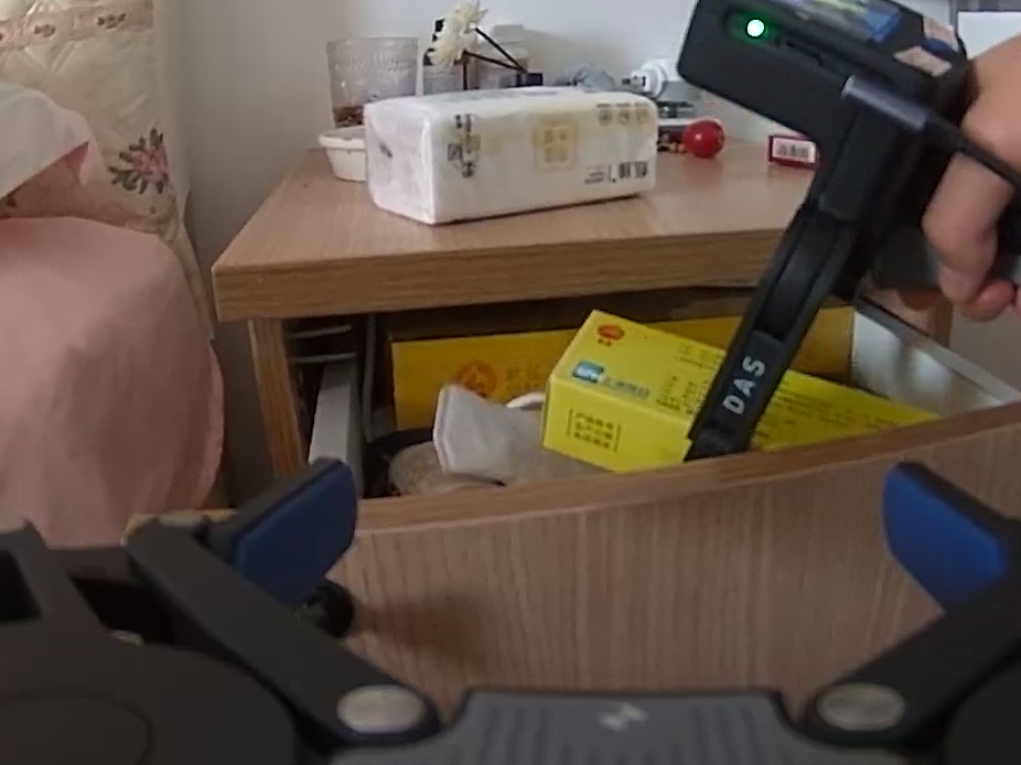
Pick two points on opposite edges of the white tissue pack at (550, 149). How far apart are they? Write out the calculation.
Actual size ≈ 15.5 cm
Edges: (367, 165), (656, 140)
Size in pixels = sqrt((656 - 367)^2 + (165 - 140)^2) = 290 px
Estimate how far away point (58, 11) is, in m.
0.505
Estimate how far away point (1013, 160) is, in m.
0.202
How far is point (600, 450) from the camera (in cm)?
31.3
